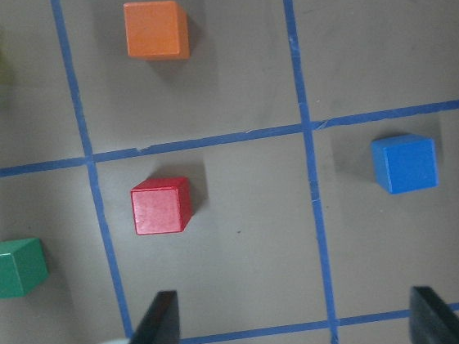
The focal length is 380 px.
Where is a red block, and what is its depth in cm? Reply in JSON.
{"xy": [162, 211], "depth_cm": 38.1}
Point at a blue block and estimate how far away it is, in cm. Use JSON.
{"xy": [404, 159], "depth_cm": 37.3}
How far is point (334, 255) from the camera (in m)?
0.442
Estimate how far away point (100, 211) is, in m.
0.436
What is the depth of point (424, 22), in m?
0.398
